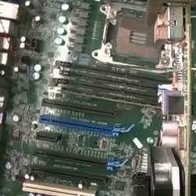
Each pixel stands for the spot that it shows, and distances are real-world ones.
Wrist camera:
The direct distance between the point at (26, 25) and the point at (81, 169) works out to 7.3 in.
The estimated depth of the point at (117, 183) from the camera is 15.0 in.
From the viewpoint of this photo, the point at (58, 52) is 15.1 in away.
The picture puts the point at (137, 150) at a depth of 14.8 in.
